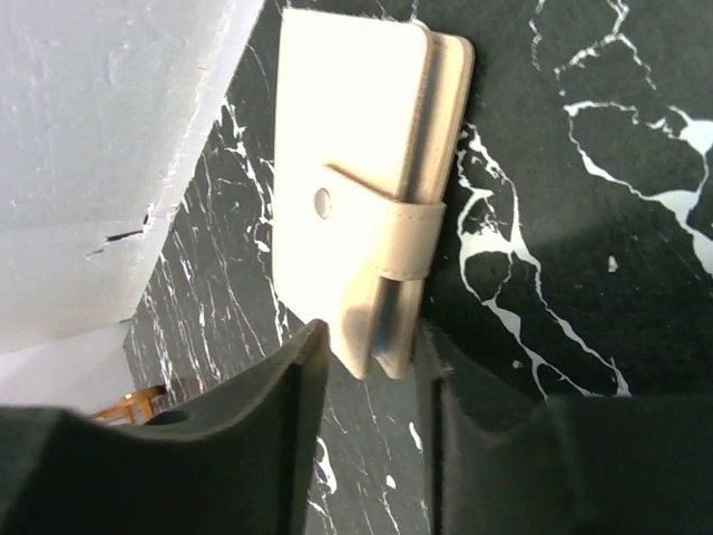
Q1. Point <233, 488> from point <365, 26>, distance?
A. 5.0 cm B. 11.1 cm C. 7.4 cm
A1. B.

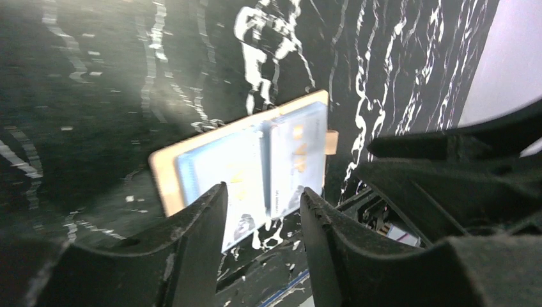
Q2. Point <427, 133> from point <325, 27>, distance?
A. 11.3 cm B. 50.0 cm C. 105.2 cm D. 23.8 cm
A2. A.

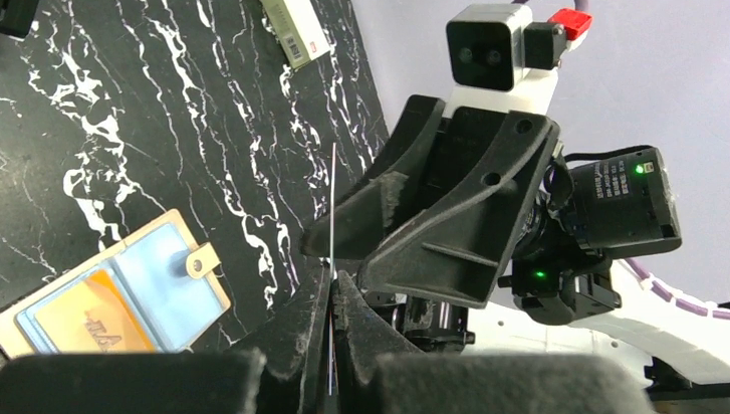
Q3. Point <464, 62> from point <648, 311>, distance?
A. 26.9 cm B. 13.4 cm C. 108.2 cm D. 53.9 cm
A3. A.

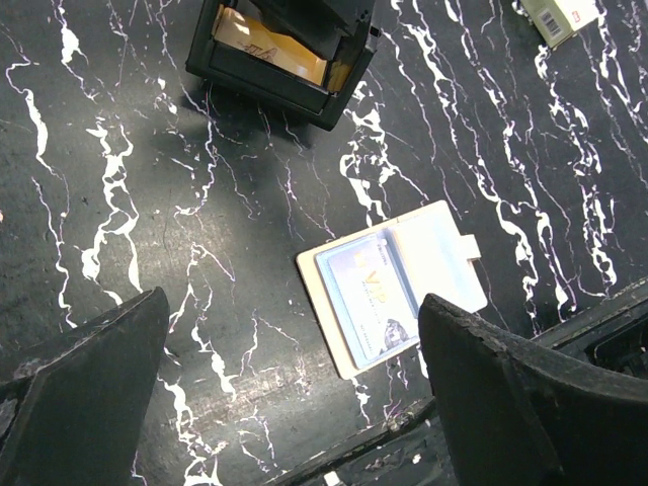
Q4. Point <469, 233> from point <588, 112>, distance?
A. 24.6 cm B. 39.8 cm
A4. A.

